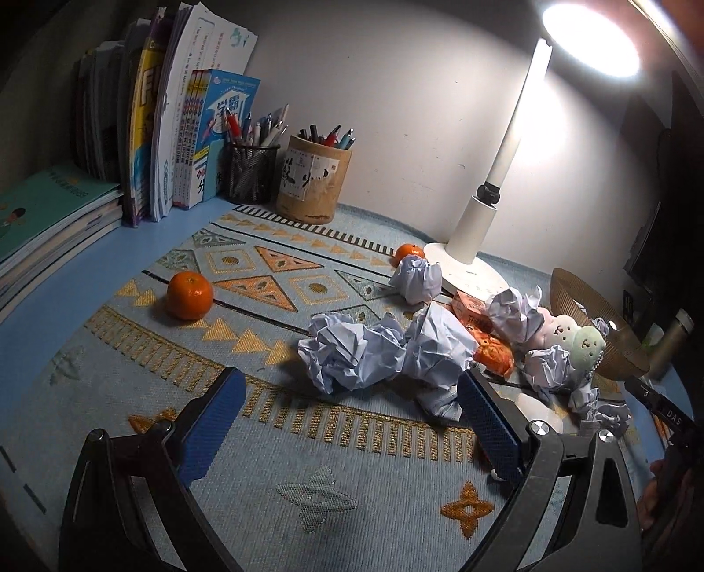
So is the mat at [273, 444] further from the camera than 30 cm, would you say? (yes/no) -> no
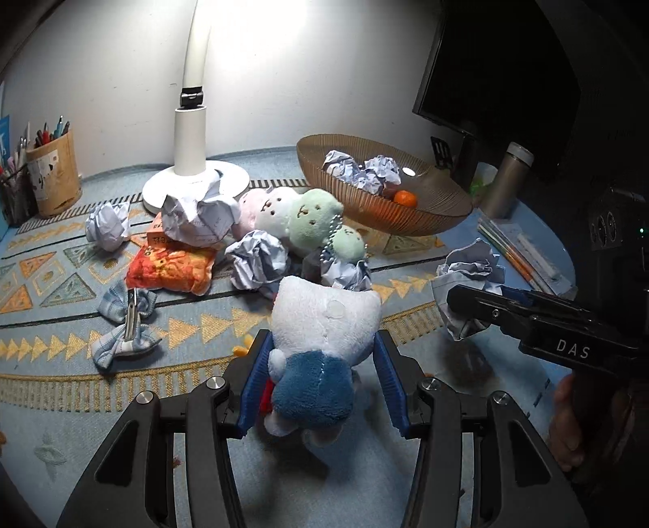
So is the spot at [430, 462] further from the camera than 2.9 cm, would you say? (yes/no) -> yes
